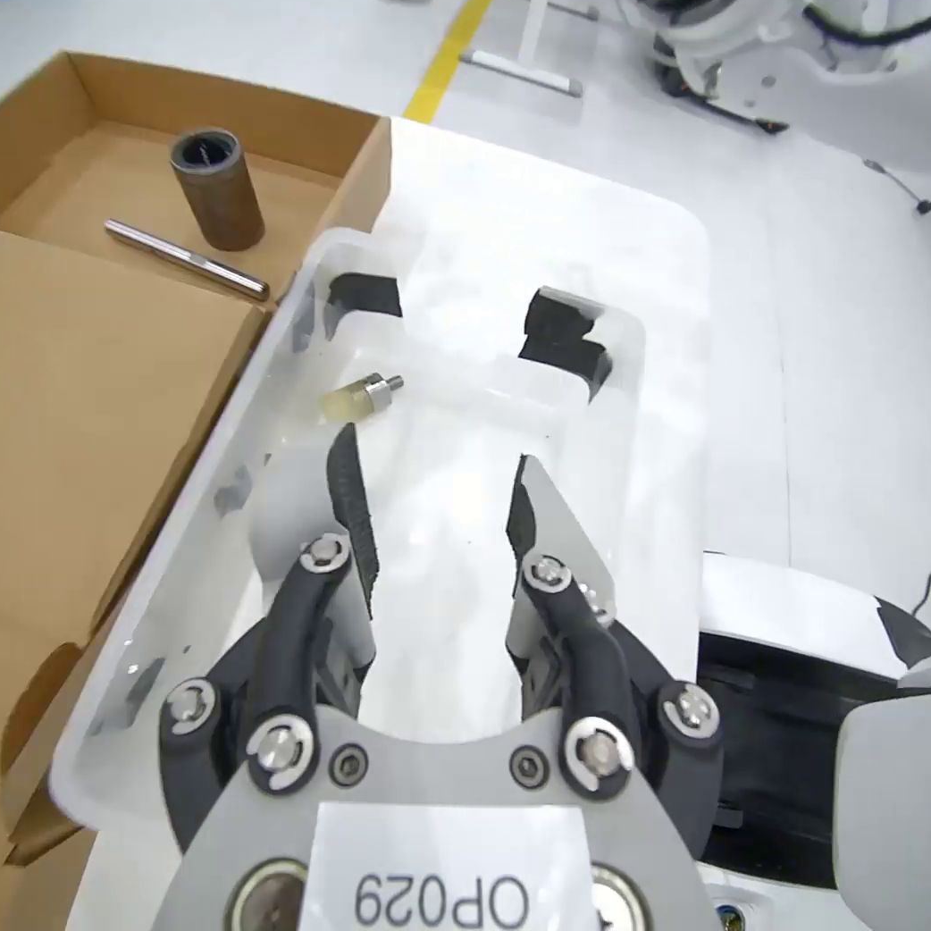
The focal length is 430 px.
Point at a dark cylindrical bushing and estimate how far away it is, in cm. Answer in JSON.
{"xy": [208, 159], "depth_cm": 31.2}
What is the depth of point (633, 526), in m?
0.304
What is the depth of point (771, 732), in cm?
47.6
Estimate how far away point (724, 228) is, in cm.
146.9
